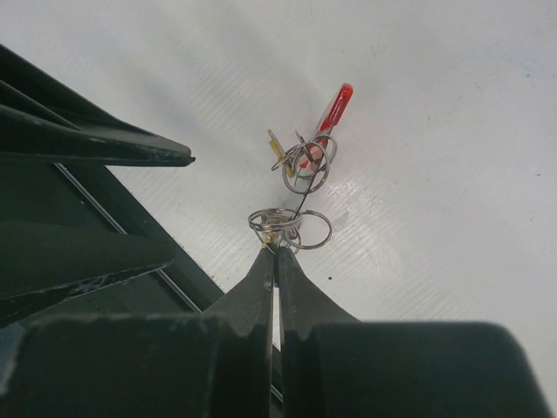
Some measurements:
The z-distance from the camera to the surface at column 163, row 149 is 4.5 in.
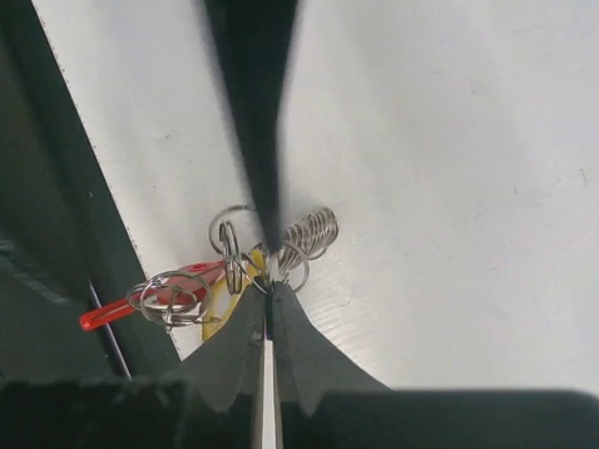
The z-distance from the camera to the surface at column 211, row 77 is 11.6 in.
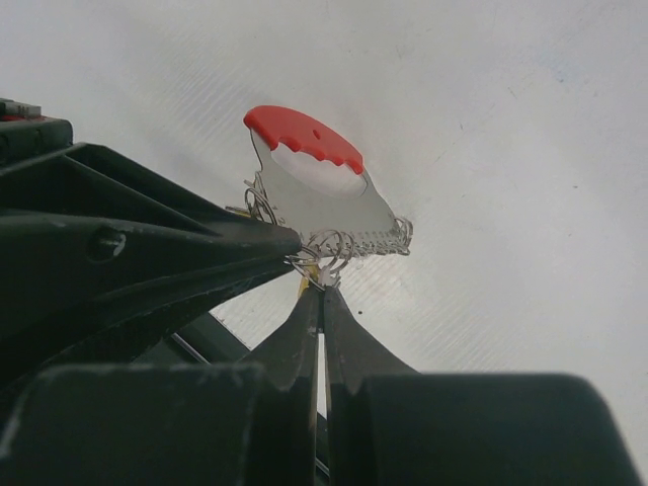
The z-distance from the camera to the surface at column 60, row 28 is 10.2 in.
